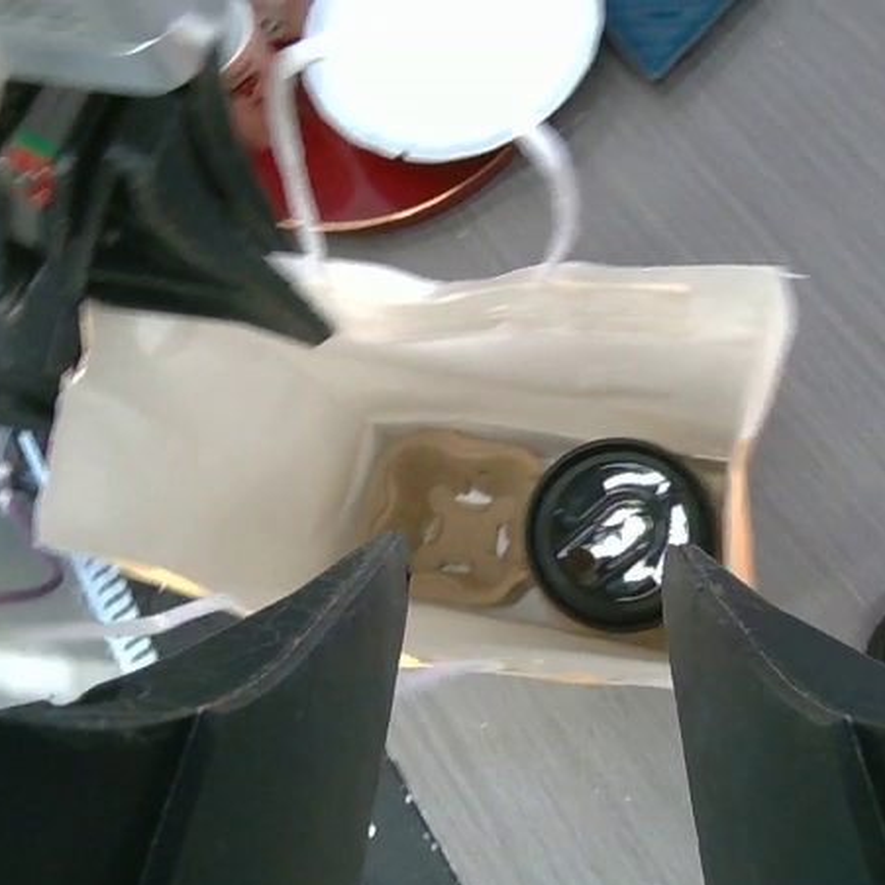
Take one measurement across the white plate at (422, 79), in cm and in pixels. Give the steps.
Actual span ~ 18.9 cm
Edge pixels: (305, 81), (579, 81)
Apparent span = 579 - 305 = 274 px
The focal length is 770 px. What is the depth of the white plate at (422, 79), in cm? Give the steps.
Distance from the camera = focal length * actual span / apparent span = 770 * 18.9 / 274 = 53.1 cm
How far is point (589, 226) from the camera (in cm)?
52.1
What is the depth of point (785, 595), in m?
0.447
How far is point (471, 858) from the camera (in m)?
0.440
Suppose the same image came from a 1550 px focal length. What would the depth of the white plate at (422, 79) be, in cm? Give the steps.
Distance from the camera = focal length * actual span / apparent span = 1550 * 18.9 / 274 = 106.9 cm
